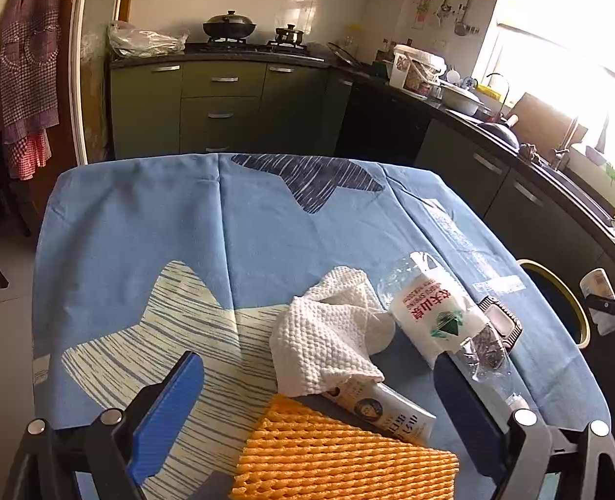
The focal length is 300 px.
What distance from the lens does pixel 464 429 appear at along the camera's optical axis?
2.91 inches

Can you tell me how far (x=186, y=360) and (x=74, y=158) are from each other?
1209 mm

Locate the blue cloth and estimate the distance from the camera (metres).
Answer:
[223, 228], 0.325 metres

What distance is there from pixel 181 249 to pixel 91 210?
0.498 ft

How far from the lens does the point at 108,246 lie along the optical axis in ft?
0.887

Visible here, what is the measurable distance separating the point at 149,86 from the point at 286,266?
5.132 ft

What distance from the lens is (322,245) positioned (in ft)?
1.106

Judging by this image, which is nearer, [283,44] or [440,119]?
[440,119]

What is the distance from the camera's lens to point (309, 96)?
1700 millimetres

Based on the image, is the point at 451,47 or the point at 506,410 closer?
the point at 506,410

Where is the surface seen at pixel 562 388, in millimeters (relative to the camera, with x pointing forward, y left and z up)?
(231, -305, -157)

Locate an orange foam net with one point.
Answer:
[345, 467]

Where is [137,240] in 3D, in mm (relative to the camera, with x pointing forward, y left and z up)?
(286, 183, 14)

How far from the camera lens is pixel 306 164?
0.440 m

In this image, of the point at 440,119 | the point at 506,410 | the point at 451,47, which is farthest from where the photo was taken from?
the point at 451,47

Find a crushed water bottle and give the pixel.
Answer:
(438, 316)

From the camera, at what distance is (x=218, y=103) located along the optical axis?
59.90 inches

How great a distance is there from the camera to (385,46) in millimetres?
1745

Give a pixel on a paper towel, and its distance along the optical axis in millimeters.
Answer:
(321,336), 199 millimeters

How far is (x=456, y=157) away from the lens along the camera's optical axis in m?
0.990

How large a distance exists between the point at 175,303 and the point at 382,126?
4.405 ft
